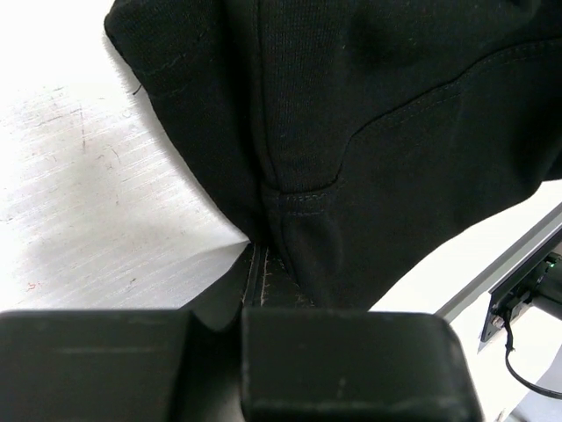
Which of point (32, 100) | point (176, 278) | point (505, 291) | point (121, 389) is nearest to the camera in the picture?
point (121, 389)

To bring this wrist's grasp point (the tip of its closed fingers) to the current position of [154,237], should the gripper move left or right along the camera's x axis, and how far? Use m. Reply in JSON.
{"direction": "left", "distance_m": 0.037}

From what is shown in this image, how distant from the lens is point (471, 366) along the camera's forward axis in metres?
0.425

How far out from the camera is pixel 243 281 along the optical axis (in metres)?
0.102

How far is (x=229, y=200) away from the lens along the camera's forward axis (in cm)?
12.6

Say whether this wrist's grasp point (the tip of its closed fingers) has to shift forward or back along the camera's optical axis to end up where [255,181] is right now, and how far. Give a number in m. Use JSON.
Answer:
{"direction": "back", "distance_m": 0.023}

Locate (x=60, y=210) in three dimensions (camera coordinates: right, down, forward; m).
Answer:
(-0.064, -0.001, 0.102)

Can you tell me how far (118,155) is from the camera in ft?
0.343

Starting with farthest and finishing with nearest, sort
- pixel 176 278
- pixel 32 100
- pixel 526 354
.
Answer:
1. pixel 526 354
2. pixel 176 278
3. pixel 32 100

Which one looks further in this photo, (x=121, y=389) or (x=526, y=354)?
(x=526, y=354)

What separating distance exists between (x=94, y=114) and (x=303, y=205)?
76 mm

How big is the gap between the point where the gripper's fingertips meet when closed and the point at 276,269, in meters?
0.036

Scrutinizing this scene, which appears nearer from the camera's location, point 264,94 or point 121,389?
point 121,389

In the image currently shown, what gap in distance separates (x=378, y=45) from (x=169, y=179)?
8.9 centimetres

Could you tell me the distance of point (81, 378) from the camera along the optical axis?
31mm

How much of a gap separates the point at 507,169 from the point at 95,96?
9.14 inches

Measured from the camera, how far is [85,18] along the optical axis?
0.284 feet

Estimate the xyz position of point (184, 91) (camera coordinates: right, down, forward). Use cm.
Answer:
(-2.6, -3.6, 10.0)

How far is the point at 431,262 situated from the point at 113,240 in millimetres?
219

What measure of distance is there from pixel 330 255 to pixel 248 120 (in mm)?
75

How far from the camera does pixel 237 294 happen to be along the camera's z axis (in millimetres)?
91

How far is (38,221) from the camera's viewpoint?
0.100 meters

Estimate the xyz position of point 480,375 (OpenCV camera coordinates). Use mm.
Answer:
(287, 224, 474)

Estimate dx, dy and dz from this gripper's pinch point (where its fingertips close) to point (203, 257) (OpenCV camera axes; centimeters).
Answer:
(-2.3, 0.0, -1.2)

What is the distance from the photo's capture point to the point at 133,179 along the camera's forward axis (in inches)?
4.34

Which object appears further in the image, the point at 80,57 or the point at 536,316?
the point at 536,316

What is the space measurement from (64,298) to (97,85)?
0.227 feet
